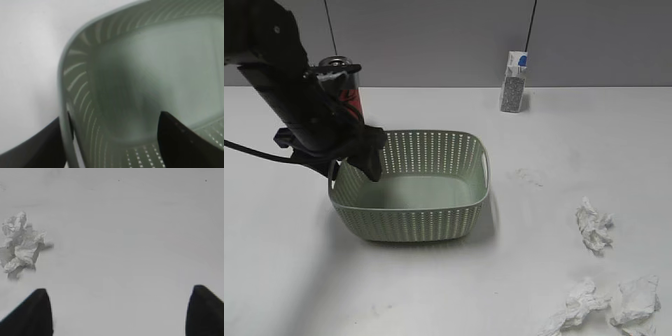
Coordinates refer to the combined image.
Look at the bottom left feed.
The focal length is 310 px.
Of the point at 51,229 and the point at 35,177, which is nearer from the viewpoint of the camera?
the point at 51,229

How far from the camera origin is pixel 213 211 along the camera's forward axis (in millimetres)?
453

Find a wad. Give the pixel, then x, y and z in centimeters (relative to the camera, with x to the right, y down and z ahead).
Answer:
(18, 242), at (-10.8, -1.1, 37.0)

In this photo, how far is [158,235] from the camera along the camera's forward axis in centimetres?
41.6

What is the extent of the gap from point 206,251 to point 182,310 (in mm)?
98

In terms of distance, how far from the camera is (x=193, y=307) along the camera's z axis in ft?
0.366

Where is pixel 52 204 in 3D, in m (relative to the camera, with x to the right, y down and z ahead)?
(-0.082, -0.066, 0.435)

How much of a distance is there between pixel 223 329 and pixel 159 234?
33.4 centimetres

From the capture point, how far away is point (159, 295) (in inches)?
14.19

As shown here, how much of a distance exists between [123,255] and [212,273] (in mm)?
113

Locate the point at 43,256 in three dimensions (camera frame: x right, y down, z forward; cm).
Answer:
(-8.2, 0.6, 38.1)

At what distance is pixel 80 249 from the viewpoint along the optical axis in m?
0.392

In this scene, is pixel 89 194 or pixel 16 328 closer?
pixel 16 328

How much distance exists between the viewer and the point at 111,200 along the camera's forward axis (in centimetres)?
44.8

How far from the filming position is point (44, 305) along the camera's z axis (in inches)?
4.29

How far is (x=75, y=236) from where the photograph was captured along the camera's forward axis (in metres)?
0.403

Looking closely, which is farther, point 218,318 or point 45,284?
point 45,284

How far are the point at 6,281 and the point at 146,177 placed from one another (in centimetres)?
26.2
